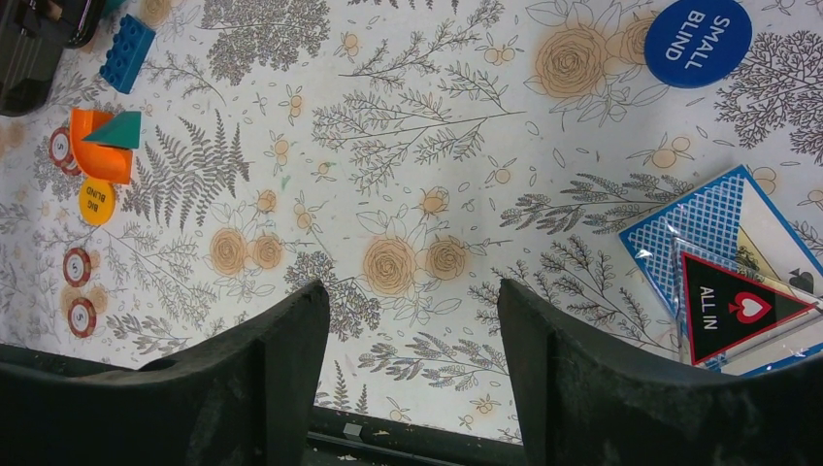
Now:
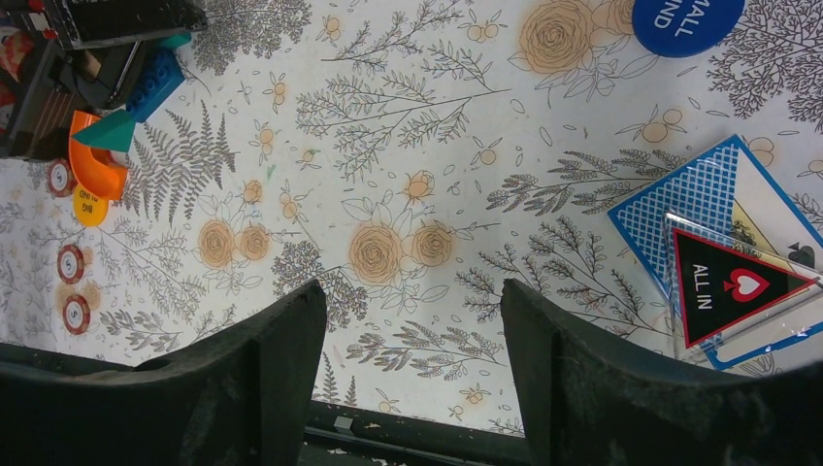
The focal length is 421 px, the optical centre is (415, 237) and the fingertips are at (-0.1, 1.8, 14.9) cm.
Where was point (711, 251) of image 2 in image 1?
[717, 275]
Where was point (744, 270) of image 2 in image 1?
[748, 293]
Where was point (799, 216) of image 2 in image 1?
[799, 243]
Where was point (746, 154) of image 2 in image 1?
[751, 183]
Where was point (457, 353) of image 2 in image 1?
[468, 365]
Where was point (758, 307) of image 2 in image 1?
[761, 328]
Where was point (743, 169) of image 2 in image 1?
[748, 197]
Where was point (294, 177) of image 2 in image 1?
[309, 188]
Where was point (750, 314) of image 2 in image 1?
[753, 334]
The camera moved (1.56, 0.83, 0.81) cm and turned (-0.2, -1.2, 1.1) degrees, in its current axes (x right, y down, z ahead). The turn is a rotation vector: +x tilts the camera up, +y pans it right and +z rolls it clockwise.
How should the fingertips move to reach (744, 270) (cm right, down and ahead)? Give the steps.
Same point in image 1: (748, 293)
Lens distortion: small, but the shift is too small to rely on once the turn is undone
Depth by eye ≈ 18.2 cm
Right of the camera ≈ 14.4 cm
Down from the camera ≈ 1.4 cm
From the fingertips = (right, down, depth) - fingertips = (14.4, 1.4, 18.2) - (-0.1, 1.8, 14.9) = (14.5, -0.4, 3.3) cm
Between the fingers? no
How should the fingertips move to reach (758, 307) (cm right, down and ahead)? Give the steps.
Same point in image 1: (761, 328)
Lens distortion: small, but the shift is too small to rely on once the turn is undone
Depth by eye ≈ 18.1 cm
Right of the camera ≈ 15.0 cm
Down from the camera ≈ 3.0 cm
From the fingertips = (right, down, depth) - fingertips = (15.0, 3.0, 18.1) - (-0.1, 1.8, 14.9) = (15.1, 1.2, 3.2) cm
Between the fingers? no
